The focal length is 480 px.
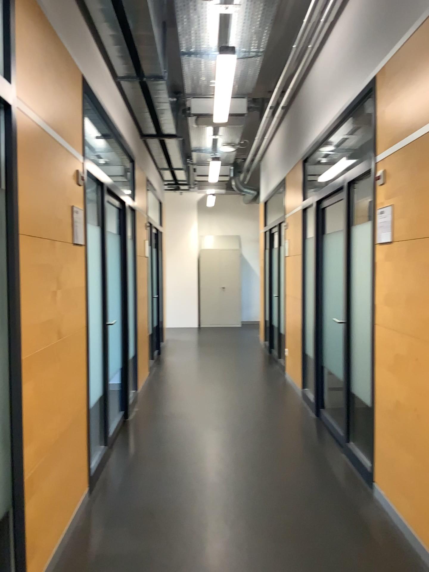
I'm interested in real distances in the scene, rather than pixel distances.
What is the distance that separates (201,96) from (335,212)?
2.10 meters

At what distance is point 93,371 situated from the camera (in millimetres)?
3295

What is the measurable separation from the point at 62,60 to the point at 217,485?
2.69 metres

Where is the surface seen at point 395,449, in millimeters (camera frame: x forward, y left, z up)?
(2604, -985, -901)

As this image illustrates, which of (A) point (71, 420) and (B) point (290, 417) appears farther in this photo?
(B) point (290, 417)

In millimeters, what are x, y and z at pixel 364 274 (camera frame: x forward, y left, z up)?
(3203, -1001, 64)

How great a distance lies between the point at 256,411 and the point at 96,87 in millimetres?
3180

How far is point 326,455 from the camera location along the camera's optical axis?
3.61 metres

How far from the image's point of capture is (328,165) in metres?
4.00

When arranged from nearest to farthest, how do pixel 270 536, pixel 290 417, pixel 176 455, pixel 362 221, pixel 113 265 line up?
pixel 270 536 < pixel 362 221 < pixel 176 455 < pixel 113 265 < pixel 290 417

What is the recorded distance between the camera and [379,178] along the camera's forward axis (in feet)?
9.19

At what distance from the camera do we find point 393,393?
102 inches

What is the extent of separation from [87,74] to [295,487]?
301 cm

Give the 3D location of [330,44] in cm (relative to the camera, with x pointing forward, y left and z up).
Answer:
(383, -93, 193)

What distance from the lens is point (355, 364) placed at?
11.1ft

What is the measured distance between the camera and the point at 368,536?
99.7 inches

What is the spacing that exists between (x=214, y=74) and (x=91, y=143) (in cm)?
166

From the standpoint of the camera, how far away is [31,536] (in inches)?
79.6

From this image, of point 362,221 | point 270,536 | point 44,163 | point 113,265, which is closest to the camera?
point 44,163

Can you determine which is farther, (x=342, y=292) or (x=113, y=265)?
(x=113, y=265)

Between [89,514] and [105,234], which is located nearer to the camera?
[89,514]

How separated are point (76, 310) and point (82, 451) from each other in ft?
2.76

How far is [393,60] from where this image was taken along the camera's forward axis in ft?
8.61
